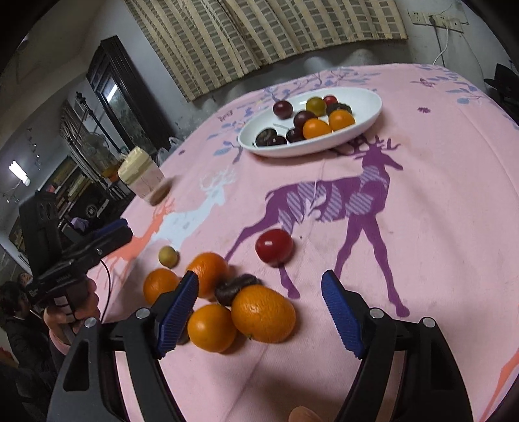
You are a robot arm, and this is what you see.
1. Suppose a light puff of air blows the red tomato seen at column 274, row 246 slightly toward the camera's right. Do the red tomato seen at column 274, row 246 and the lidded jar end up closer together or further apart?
further apart
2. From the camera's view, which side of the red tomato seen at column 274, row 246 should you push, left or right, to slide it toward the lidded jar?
right
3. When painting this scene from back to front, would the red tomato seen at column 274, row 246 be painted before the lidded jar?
no
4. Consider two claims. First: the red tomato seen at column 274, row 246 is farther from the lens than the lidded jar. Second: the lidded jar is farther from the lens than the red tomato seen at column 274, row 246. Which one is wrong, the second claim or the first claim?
the first claim
